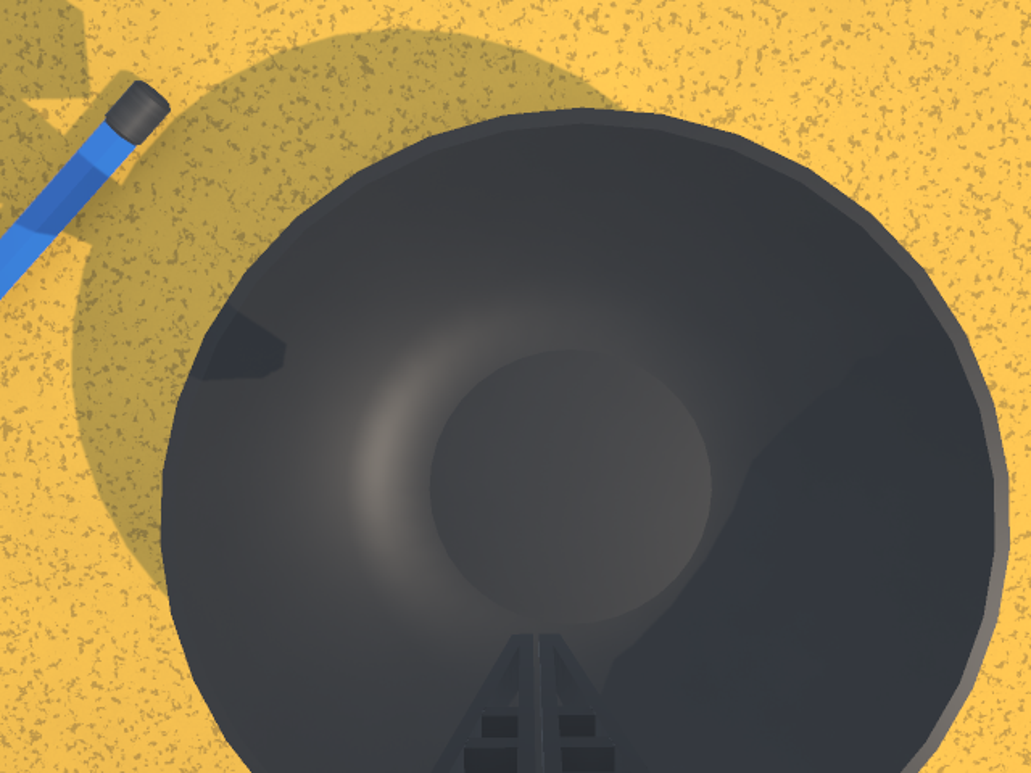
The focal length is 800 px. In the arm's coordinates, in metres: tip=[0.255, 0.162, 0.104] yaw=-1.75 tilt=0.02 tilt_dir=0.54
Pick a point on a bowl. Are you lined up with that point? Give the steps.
Bowl: at (587, 461)
Where the gripper would land: (536, 488)
Error right in the image ≈ 0.013 m
Error up in the image ≈ 0.006 m
Image right, in the arm's axes = (cos(yaw), sin(yaw)) = (cos(-1.75), sin(-1.75)) = (-0.178, -0.984)
Image up, in the arm's axes = (-sin(yaw), cos(yaw)) = (0.984, -0.178)
Move = error right × image right + error up × image up = 0.013 × (-0.178, -0.984) + 0.006 × (0.984, -0.178) = (0.004, -0.014) m
Target = tip + move = (0.255, 0.162) + (0.004, -0.014) = (0.259, 0.148) m
Length of the move = √(0.004² + (-0.014)²) = 0.015 m
Lined up (within 0.02 m)? 0.015 < 0.02, so yes
